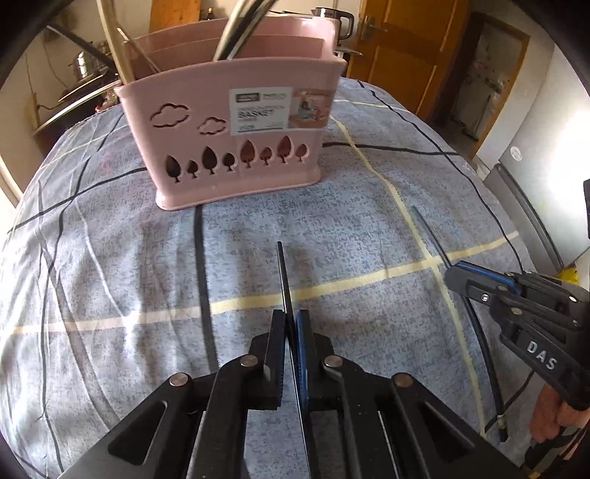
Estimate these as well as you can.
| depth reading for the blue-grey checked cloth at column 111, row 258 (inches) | 5.2 |
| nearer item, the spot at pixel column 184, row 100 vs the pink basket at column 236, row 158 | spot at pixel column 184, row 100 |
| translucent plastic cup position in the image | No translucent plastic cup in this image |
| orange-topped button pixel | Not in the image |
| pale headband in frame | N |
